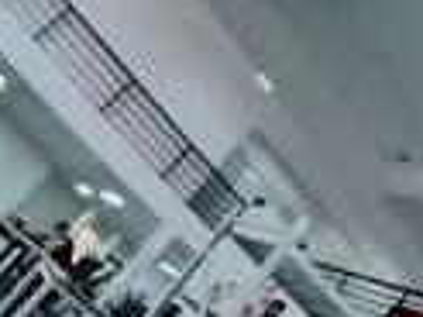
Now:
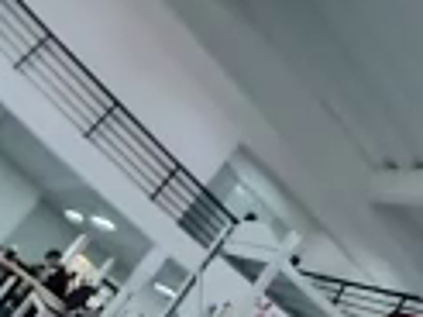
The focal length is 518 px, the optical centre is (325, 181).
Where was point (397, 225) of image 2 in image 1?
[405, 219]
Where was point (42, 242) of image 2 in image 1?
[51, 214]
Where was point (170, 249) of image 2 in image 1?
[177, 229]
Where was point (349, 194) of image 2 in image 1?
[359, 185]
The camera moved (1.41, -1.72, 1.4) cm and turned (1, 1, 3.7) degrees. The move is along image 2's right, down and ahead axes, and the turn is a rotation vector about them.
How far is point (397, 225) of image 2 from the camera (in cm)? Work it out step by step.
In image 1: (405, 219)
Lens distortion: small
With the camera's turn undone = (405, 219) rotated by (-1, -1, -3.7) degrees = (398, 223)
Shift in y = 223 - 225 = -2 px, too small to triangulate
Depth ≈ 350.0 cm
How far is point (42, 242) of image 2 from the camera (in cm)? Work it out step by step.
In image 1: (51, 214)
Lens distortion: too large to triangulate
Depth ≈ 649.6 cm
